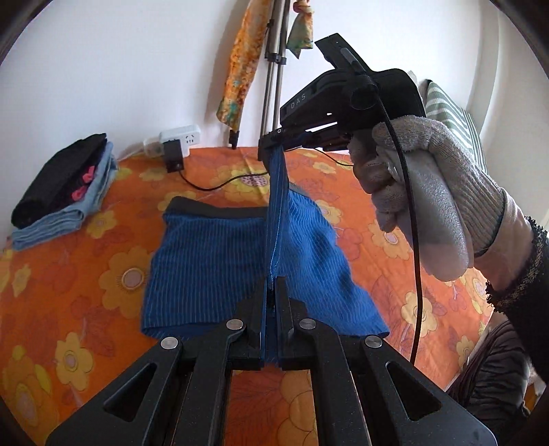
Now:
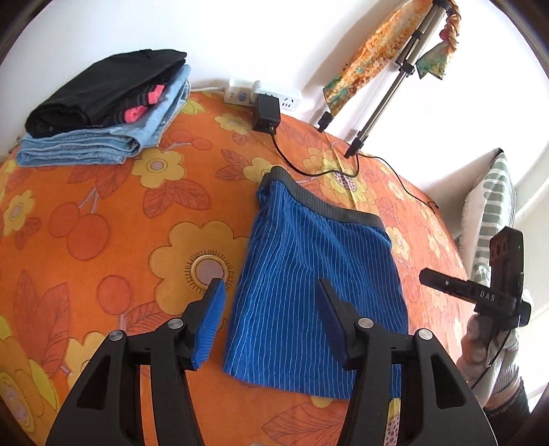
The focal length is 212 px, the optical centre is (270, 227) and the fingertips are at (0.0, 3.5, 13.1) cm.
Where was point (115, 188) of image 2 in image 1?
[77, 245]
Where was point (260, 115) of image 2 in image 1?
[167, 159]
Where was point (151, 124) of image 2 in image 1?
[88, 197]
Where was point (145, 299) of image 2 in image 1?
[97, 304]
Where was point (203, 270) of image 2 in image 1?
[129, 278]
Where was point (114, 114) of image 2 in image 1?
[66, 197]
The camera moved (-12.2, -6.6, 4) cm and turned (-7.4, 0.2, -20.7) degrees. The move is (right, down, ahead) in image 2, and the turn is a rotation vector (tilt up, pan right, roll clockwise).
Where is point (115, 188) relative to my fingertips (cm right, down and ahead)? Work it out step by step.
Same point in image 1: (77, 245)
Lens distortion: too large to triangulate
Depth by eye ≈ 17.6 cm
Right of the camera ≈ -16.3 cm
Down from the camera ≈ -4.1 cm
Offset = (right, down, depth) − fingertips = (-16.3, -4.1, 17.6) − (0.0, 3.5, 13.1) = (-16.3, -7.6, 4.5) cm
Between the fingers? no
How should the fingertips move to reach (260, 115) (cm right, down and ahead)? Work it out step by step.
Same point in image 1: (167, 159)
Lens distortion: too large to triangulate
Depth by eye ≈ 29.7 cm
Right of the camera ≈ -1.6 cm
Down from the camera ≈ -17.5 cm
Offset = (right, down, depth) − fingertips = (-1.6, -17.5, 29.7) − (0.0, 3.5, 13.1) = (-1.6, -21.0, 16.6) cm
Between the fingers? no
